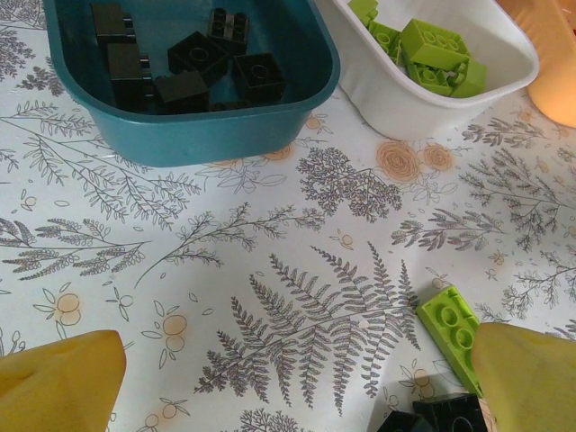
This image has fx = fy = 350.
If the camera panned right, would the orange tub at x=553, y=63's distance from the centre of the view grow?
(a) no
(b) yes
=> a
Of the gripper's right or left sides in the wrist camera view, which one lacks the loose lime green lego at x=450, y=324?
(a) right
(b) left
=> b
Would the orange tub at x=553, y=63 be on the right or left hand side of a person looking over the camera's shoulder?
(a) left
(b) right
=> b
